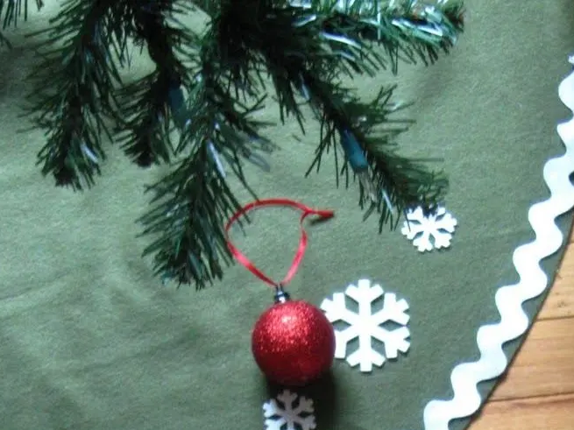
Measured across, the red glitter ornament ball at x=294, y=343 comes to 6cm.
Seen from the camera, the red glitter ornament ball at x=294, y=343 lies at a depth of 89cm.
